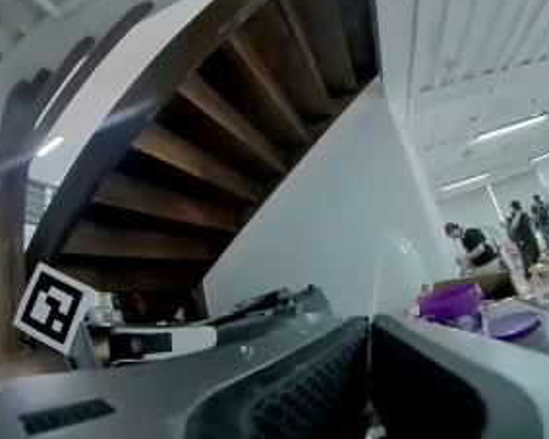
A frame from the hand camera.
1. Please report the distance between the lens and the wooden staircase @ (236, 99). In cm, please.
147.6 centimetres.
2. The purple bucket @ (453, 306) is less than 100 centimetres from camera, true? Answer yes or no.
Yes.
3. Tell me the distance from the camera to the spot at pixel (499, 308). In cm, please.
81.0 centimetres.
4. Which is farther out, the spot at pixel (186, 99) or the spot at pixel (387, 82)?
The spot at pixel (387, 82).
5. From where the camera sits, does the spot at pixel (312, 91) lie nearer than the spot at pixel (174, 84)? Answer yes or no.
No.
